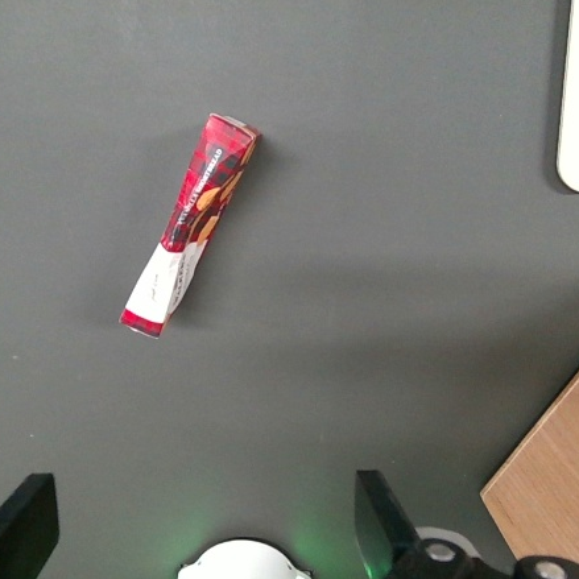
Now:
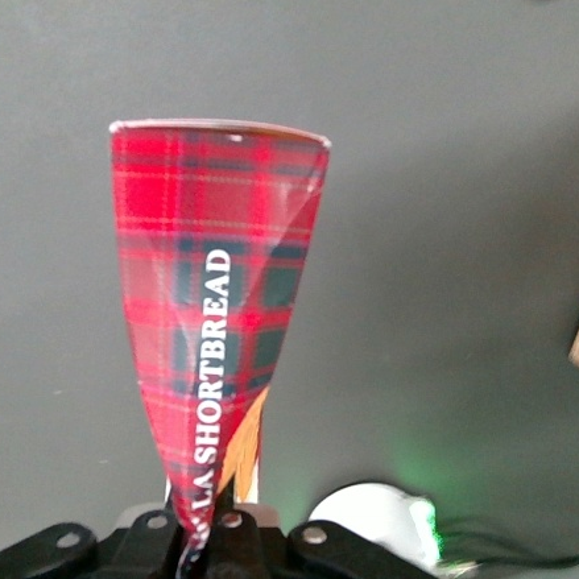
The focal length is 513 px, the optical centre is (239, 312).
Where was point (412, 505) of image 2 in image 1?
[296, 578]
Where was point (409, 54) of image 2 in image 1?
[436, 190]
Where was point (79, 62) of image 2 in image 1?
[155, 83]
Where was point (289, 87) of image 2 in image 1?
[326, 176]
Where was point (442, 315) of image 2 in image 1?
[384, 418]
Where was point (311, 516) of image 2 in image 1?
[202, 555]
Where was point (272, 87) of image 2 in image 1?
[312, 170]
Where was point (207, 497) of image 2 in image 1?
moved
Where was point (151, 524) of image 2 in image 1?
on the gripper
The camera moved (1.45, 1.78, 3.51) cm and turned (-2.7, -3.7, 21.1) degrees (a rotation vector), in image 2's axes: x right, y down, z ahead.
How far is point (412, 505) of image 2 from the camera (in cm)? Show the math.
Same point in image 1: (296, 578)
Lens distortion: small
With the camera's turn undone = (296, 578) rotated by (2.7, 3.7, -21.1) degrees = (415, 509)
Shift in y = 509 - 505 = 4 px, too small to triangulate
Depth by eye ≈ 67.3 cm
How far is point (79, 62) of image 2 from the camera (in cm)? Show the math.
Same point in image 1: (155, 83)
Lens distortion: small
With the camera's turn undone = (155, 83) rotated by (2.7, 3.7, -21.1) degrees = (105, 98)
Shift in y = 98 - 62 = 36 px
Pixels from centre = 98 - 312 = -214 px
Depth = (focal length · move down - pixels from centre · move ahead) / shift = (513 · 1.78 - (-214) · 3.51) / 36 = (913.14 - (-751.14)) / 36 = 1664.28 / 36 = 46.2 cm
